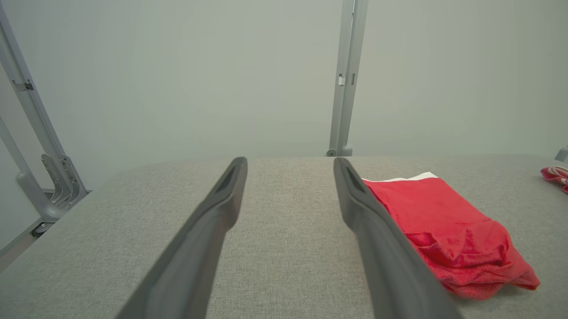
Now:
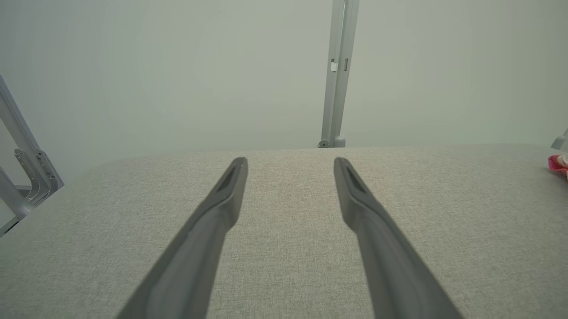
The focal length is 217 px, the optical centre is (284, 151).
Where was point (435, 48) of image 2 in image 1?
[438, 63]
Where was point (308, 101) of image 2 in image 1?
[317, 113]
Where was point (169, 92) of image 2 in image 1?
[189, 104]
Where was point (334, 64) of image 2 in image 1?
[342, 79]
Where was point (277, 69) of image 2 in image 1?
[289, 83]
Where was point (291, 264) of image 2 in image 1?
[307, 255]
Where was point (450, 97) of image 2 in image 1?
[453, 110]
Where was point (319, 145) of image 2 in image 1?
[327, 154]
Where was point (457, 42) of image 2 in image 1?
[458, 58]
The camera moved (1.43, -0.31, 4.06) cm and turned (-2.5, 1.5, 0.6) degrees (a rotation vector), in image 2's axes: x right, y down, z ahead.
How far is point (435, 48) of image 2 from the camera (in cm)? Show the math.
Same point in image 1: (438, 63)
Lens distortion: small
Corrected for the turn = (438, 63) rotated by (2.5, -1.5, -0.6) degrees = (431, 52)
Parallax in x = 431 - 435 = -4 px, too small to triangulate
Estimated depth: about 63.5 cm
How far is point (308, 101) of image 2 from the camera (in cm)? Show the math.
Same point in image 1: (317, 113)
Lens distortion: small
Corrected for the turn = (317, 113) rotated by (2.5, -1.5, -0.6) degrees = (311, 103)
Parallax in x = 311 - 308 = 3 px, too small to triangulate
Estimated depth: about 68.3 cm
